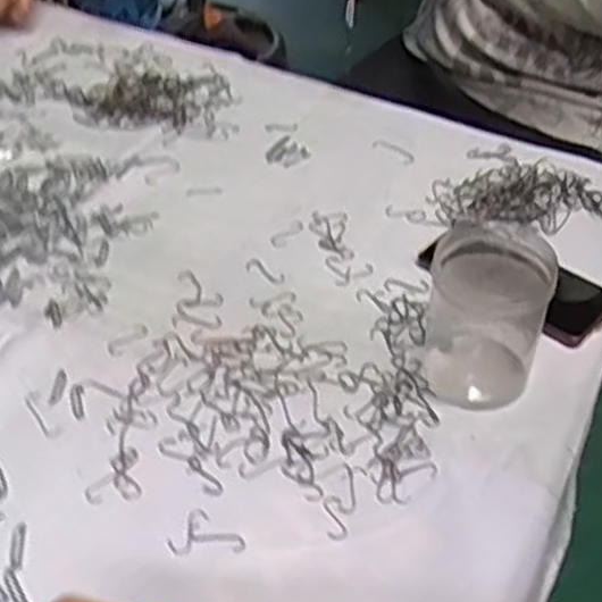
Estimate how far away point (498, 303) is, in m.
0.601
